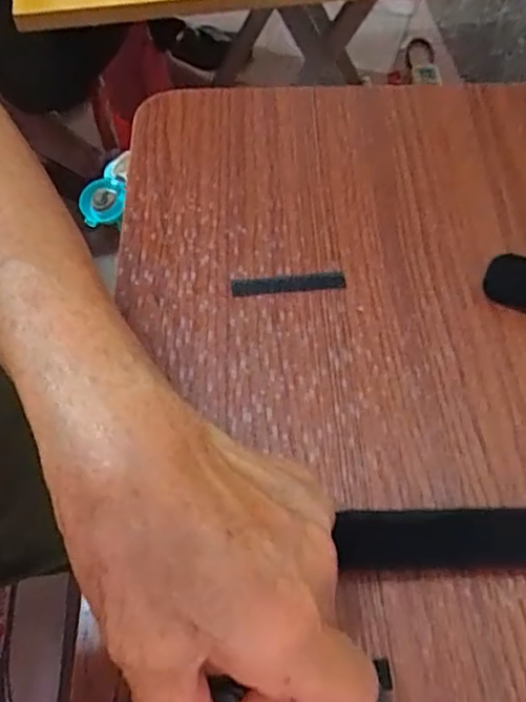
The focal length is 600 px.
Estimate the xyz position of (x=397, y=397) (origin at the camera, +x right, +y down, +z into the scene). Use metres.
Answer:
(0.059, 0.020, 0.264)

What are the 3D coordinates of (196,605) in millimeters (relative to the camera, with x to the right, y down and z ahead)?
(-17, 65, 153)

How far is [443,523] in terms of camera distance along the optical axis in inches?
8.65

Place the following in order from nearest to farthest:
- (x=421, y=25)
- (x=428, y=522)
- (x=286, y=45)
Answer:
1. (x=428, y=522)
2. (x=286, y=45)
3. (x=421, y=25)

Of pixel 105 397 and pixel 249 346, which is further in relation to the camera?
pixel 249 346

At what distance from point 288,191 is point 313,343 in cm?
8.8

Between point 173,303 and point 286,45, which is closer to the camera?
point 173,303

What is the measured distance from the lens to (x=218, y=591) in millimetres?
153

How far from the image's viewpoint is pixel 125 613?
158mm

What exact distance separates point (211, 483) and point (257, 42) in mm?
1308

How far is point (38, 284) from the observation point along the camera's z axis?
0.18 metres

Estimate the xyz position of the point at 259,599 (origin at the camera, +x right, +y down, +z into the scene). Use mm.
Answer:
(-1, 63, 153)

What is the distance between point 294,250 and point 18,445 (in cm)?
20.3

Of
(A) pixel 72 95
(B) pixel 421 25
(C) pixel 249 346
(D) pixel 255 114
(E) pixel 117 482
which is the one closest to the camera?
(E) pixel 117 482

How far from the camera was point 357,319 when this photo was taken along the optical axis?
283 millimetres

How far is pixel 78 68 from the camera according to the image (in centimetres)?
74.2

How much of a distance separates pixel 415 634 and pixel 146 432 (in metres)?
0.12

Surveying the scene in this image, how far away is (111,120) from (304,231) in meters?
0.68

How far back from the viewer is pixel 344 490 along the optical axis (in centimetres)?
24.2

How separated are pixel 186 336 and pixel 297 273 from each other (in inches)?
2.51

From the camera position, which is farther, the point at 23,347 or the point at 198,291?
the point at 198,291

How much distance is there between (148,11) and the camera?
49.9 centimetres

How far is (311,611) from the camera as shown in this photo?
155 mm
